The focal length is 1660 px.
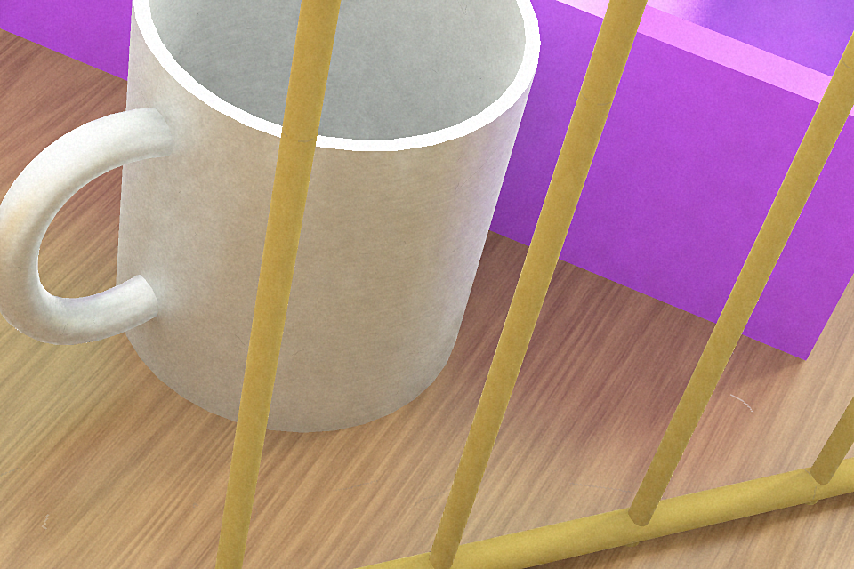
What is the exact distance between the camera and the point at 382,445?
37.3 centimetres

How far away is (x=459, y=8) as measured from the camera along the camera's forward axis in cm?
36.8

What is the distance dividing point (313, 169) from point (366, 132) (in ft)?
0.323

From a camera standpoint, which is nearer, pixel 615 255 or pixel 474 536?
pixel 474 536

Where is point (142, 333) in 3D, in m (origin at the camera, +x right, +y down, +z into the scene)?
(-0.064, 0.011, 0.371)

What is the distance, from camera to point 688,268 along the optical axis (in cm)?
40.9

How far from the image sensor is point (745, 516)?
378mm

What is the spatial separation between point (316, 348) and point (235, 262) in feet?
0.093

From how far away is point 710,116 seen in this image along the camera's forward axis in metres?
0.376

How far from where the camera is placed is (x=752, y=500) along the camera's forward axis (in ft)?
1.218

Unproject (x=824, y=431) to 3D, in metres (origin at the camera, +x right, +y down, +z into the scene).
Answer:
(0.096, 0.036, 0.400)

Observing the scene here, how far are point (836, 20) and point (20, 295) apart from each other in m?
0.287

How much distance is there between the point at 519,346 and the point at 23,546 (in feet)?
0.390

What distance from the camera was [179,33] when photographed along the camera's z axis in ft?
1.199

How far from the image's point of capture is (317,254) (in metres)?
0.329

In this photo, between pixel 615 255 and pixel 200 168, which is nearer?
pixel 200 168

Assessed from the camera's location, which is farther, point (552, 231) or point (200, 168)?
point (200, 168)
